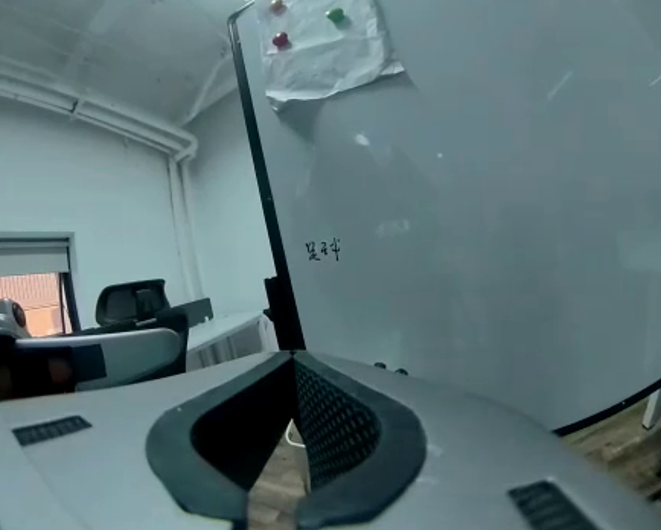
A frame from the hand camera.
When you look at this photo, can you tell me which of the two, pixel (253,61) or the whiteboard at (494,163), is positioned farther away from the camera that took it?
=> pixel (253,61)
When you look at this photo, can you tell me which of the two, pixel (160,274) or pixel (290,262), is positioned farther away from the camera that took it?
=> pixel (160,274)
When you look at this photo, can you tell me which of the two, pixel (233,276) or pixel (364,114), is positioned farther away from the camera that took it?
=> pixel (233,276)
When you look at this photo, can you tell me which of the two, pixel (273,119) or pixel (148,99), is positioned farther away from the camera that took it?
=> pixel (148,99)
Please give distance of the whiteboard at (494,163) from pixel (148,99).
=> 3.282 m
